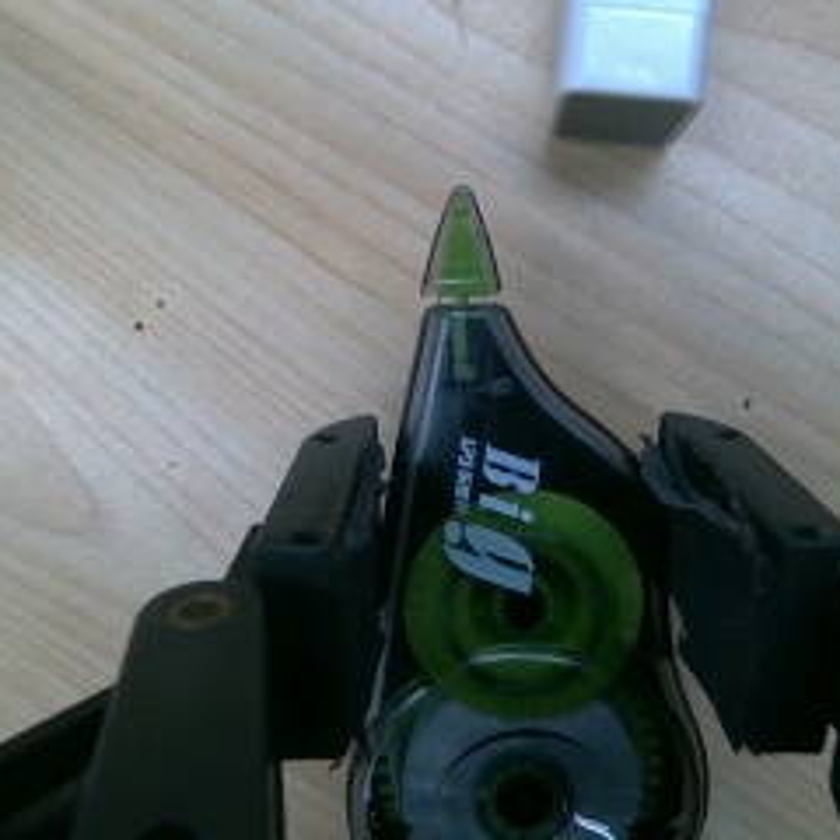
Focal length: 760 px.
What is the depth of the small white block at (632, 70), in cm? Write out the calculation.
Actual span: about 2.0 cm
Edges: (557, 65), (704, 75)
Apparent span = sqrt((704 - 557)^2 + (75 - 65)^2) = 147 px
Distance from the camera = focal length * actual span / apparent span = 760 * 2.0 / 147 = 10.3 cm
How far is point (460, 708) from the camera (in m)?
0.084
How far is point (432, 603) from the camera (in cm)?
8.5
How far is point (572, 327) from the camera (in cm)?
12.3
